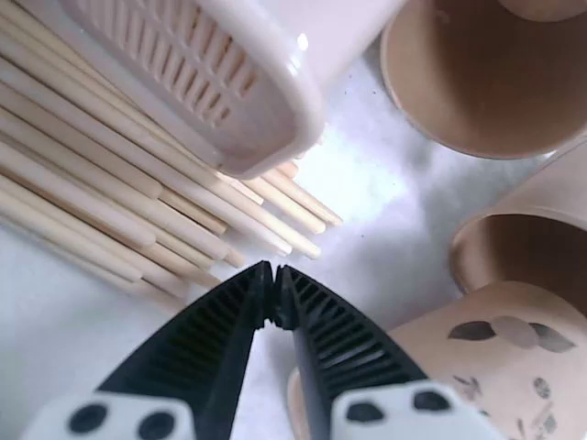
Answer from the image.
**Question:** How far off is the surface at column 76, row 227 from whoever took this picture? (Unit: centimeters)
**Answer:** 12.5 cm

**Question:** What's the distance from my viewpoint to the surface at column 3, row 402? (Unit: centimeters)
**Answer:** 11.6 cm

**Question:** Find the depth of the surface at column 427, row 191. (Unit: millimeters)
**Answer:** 174 mm

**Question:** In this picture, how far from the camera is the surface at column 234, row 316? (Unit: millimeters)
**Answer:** 107 mm

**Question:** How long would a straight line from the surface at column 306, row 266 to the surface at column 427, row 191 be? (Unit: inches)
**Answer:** 2.5 in

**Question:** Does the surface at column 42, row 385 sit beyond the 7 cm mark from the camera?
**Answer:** yep

